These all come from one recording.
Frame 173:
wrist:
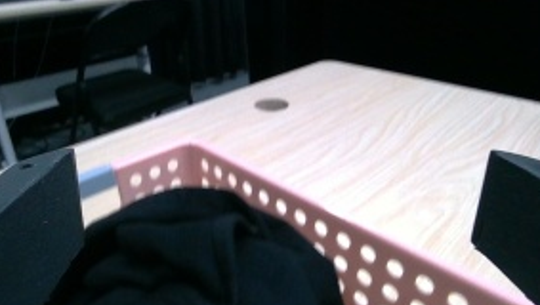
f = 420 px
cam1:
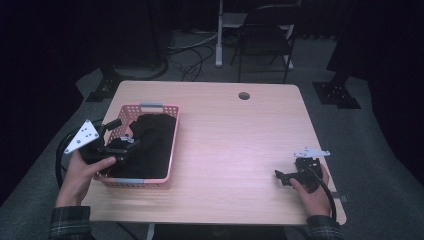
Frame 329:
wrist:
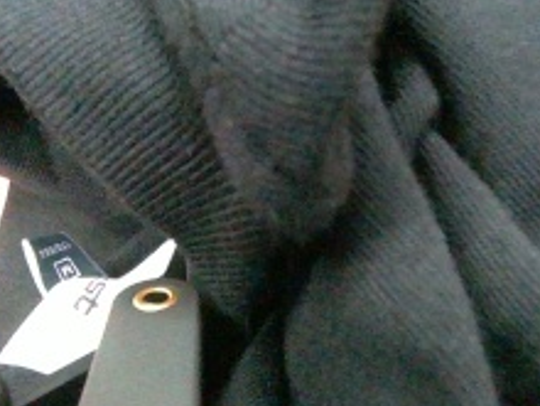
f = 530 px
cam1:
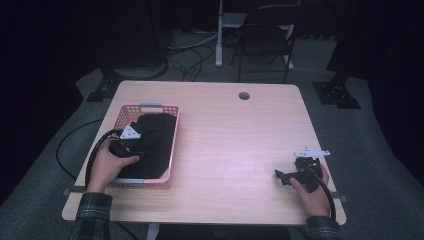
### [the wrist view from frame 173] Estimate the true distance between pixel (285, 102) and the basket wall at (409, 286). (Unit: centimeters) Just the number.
43.2

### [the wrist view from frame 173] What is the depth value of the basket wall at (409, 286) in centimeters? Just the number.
21.0

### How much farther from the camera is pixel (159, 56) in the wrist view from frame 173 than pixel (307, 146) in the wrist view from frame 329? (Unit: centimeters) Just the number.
206.1

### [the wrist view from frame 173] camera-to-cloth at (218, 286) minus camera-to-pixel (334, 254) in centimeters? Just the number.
-8.6

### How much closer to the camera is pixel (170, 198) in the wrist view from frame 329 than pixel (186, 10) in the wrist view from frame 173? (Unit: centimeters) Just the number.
141.3

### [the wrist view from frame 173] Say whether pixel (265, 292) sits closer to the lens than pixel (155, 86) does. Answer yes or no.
Yes.

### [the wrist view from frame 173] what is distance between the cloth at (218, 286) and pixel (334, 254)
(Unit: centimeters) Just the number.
10.2

